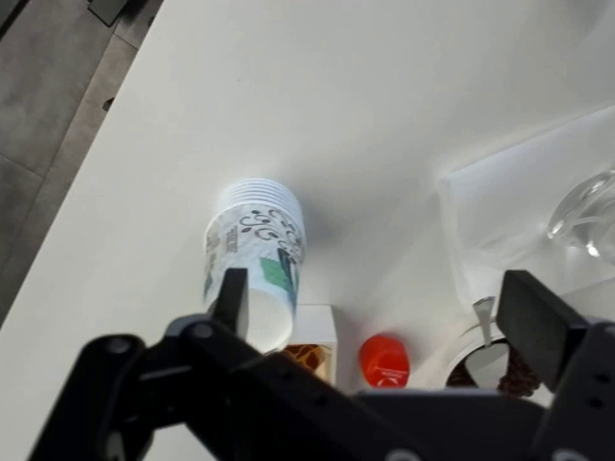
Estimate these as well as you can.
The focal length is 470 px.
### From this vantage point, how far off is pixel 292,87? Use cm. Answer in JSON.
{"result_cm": 40.6}

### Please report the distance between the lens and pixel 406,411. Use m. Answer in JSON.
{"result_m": 0.092}

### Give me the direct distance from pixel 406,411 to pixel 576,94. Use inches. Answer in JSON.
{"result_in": 16.9}

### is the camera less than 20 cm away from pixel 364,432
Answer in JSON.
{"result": true}

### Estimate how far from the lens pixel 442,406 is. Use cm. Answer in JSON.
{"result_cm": 9.3}

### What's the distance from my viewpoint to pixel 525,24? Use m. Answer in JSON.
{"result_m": 0.399}

